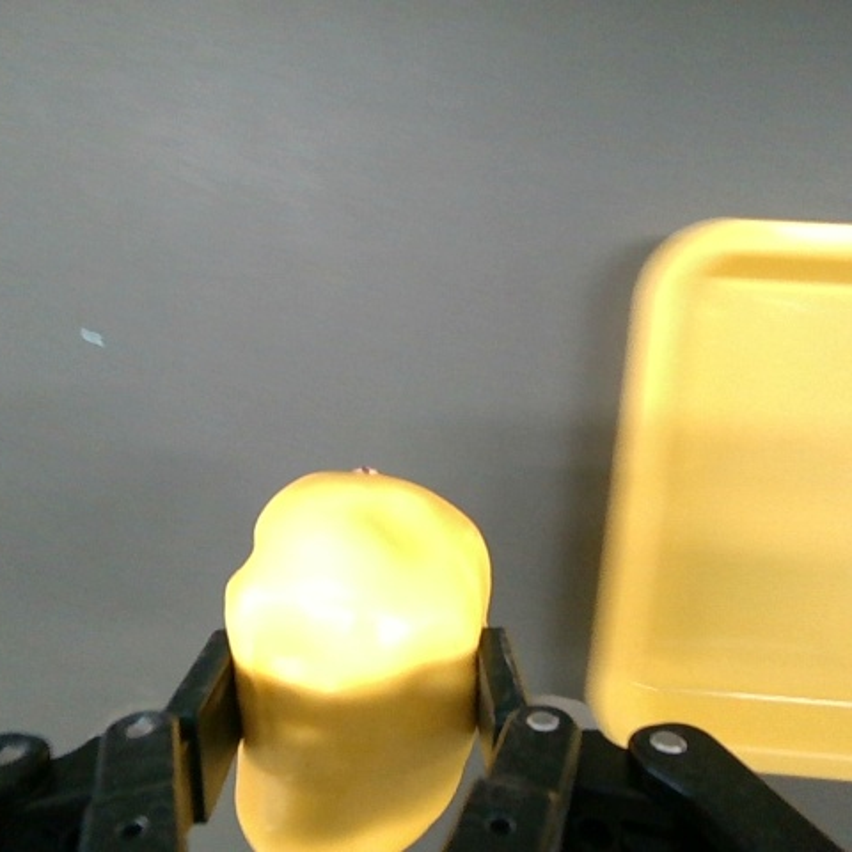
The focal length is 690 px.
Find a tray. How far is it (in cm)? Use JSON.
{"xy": [783, 599], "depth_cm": 33.8}
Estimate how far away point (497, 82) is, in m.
0.30
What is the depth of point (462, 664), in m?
0.15
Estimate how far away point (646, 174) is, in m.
0.31
